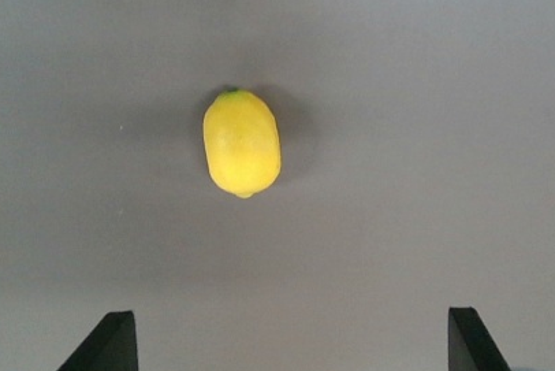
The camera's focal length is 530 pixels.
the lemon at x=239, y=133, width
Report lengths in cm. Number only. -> 5.9
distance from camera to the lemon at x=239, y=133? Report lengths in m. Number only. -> 0.403
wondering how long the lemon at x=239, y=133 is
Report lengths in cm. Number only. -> 8.8
